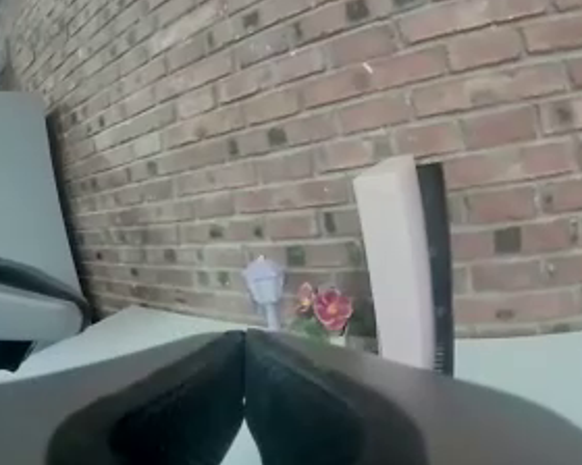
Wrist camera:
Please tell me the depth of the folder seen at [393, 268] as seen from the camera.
I'd estimate 27.8 centimeters.

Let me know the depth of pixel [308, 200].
The camera is 57.8 centimeters from pixel [308, 200].

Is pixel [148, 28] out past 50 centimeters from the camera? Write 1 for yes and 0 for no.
1

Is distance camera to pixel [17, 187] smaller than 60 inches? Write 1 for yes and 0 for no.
1

